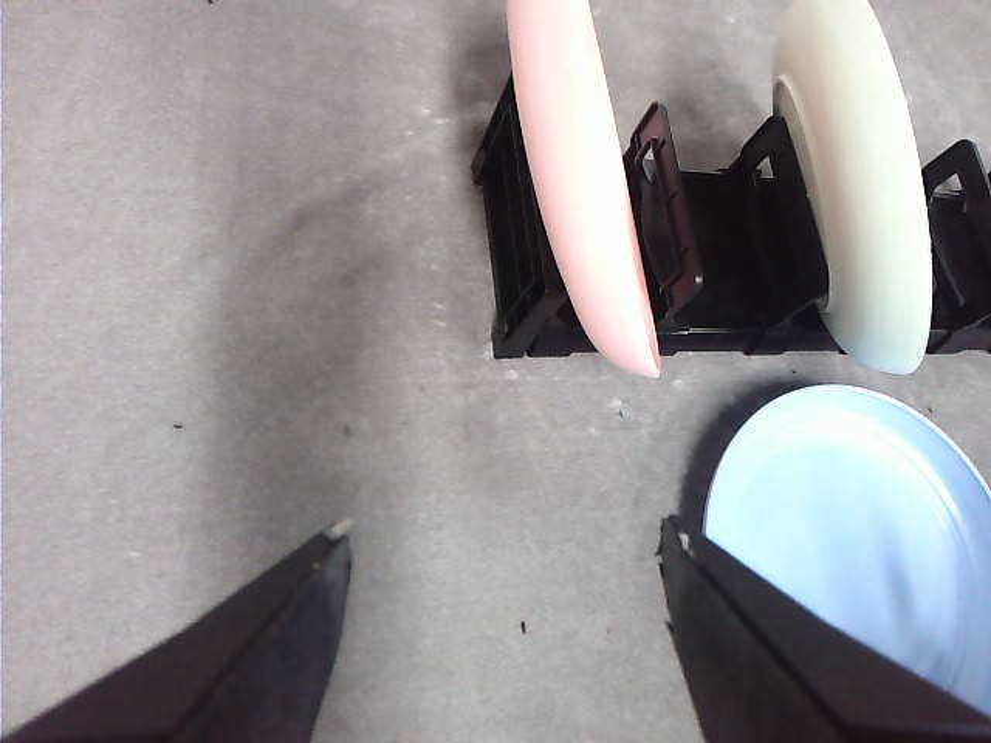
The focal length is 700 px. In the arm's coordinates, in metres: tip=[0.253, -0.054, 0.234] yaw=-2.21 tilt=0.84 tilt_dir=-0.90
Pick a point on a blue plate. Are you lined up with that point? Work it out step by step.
Blue plate: at (867, 525)
Where the gripper would land if it went straight down: (380, 642)
Gap right in the picture ≈ 0.268 m
Gap up in the picture ≈ 0.066 m
Picture right, in the arm's axes = (cos(yaw), sin(yaw)) = (cos(-2.21), sin(-2.21)) = (-0.597, -0.803)
Picture up, in the arm's axes = (-sin(yaw), cos(yaw)) = (0.803, -0.597)
Move = gap right · picture right + gap up · picture up = 0.268 · (-0.597, -0.803) + 0.066 · (0.803, -0.597) = (-0.107, -0.255) m
New position = tip + move = (0.253, -0.054) + (-0.107, -0.255) = (0.146, -0.309) m
Length of the move = √((-0.107)² + (-0.255)²) = 0.277 m
Lined up (within 0.02 m)? 0.277 ≥ 0.02, so no
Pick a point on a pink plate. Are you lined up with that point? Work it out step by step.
Pink plate: at (582, 186)
Where the gripper would land if it went straight down: (380, 642)
Gap right in the picture ≈ 0.042 m
Gap up in the picture ≈ 0.135 m
Picture right, in the arm's axes = (cos(yaw), sin(yaw)) = (cos(-2.21), sin(-2.21)) = (-0.597, -0.803)
Picture up, in the arm's axes = (-sin(yaw), cos(yaw)) = (0.803, -0.597)
Move = gap right · picture right + gap up · picture up = 0.042 · (-0.597, -0.803) + 0.135 · (0.803, -0.597) = (0.083, -0.114) m
New position = tip + move = (0.253, -0.054) + (0.083, -0.114) = (0.336, -0.168) m
Length of the move = √(0.083² + (-0.114)²) = 0.141 m
Lined up (within 0.02 m)? 0.141 ≥ 0.02, so no
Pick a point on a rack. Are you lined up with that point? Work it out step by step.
Rack: at (713, 234)
Where the gripper would land if it went straight down: (380, 642)
Gap right in the picture ≈ 0.178 m
Gap up in the picture ≈ 0.228 m
Picture right, in the arm's axes = (cos(yaw), sin(yaw)) = (cos(-2.21), sin(-2.21)) = (-0.597, -0.803)
Picture up, in the arm's axes = (-sin(yaw), cos(yaw)) = (0.803, -0.597)
Move = gap right · picture right + gap up · picture up = 0.178 · (-0.597, -0.803) + 0.228 · (0.803, -0.597) = (0.077, -0.279) m
New position = tip + move = (0.253, -0.054) + (0.077, -0.279) = (0.330, -0.333) m
Length of the move = √(0.077² + (-0.279)²) = 0.289 m
Lined up (within 0.02 m)? 0.289 ≥ 0.02, so no
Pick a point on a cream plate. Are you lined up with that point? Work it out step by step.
Cream plate: at (860, 186)
Where the gripper would land if it went straight down: (380, 642)
Gap right in the picture ≈ 0.162 m
Gap up in the picture ≈ 0.161 m
Picture right, in the arm's axes = (cos(yaw), sin(yaw)) = (cos(-2.21), sin(-2.21)) = (-0.597, -0.803)
Picture up, in the arm's axes = (-sin(yaw), cos(yaw)) = (0.803, -0.597)
Move = gap right · picture right + gap up · picture up = 0.162 · (-0.597, -0.803) + 0.161 · (0.803, -0.597) = (0.033, -0.226) m
New position = tip + move = (0.253, -0.054) + (0.033, -0.226) = (0.286, -0.280) m
Length of the move = √(0.033² + (-0.226)²) = 0.228 m
Lined up (within 0.02 m)? 0.228 ≥ 0.02, so no
